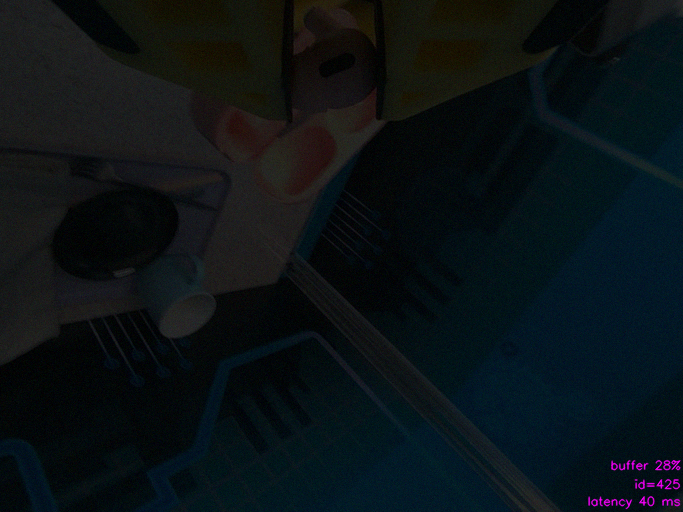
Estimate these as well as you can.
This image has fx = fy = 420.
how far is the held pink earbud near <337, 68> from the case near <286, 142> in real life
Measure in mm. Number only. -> 63
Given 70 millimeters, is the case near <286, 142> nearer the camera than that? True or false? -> False.
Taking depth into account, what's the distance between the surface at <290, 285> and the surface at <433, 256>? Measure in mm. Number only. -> 326
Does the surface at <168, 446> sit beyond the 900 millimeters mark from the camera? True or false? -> False.
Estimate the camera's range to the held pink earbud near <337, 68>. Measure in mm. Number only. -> 77
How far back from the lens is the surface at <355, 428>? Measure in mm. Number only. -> 667
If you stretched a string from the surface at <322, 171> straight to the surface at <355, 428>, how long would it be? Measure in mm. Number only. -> 616
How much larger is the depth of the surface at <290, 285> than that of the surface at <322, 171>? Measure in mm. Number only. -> 775
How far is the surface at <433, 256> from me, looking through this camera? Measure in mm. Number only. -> 746
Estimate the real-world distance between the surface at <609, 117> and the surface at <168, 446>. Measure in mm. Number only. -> 718
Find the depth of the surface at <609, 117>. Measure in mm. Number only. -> 560
